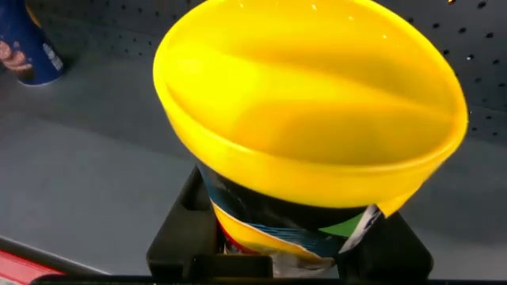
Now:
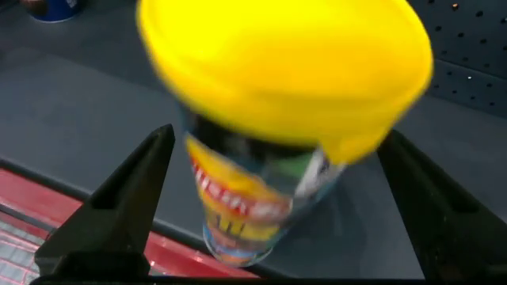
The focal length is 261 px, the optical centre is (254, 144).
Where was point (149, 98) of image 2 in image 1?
[136, 159]
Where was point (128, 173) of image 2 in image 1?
on the gripper
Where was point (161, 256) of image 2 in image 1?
out of view
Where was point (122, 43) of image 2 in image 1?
[109, 99]
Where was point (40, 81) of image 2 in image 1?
[25, 150]
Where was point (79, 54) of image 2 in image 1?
[66, 116]
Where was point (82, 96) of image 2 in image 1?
[68, 162]
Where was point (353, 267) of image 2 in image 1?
out of view
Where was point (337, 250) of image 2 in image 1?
out of view
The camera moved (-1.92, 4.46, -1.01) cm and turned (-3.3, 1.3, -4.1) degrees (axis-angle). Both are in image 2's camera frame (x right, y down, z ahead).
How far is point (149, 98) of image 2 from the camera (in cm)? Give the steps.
Match in image 1: (136, 159)
Lens distortion: small
Corrected for the turn = (136, 159) rotated by (3.3, -1.3, 4.1) degrees = (129, 135)
Parallax in y = 135 - 98 = 37 px
Pixels from centre = 135 - 144 = -9 px
Depth = (focal length * move down - pixels from centre * move ahead) / parallax = (261 * 4.46 - (-9) * (-1.01)) / 37 = (1164.06 - 9.09) / 37 = 1154.97 / 37 = 31.2 cm
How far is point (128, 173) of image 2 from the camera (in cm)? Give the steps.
Match in image 1: it moves with the camera, so can't triangulate
Depth: about 9.0 cm
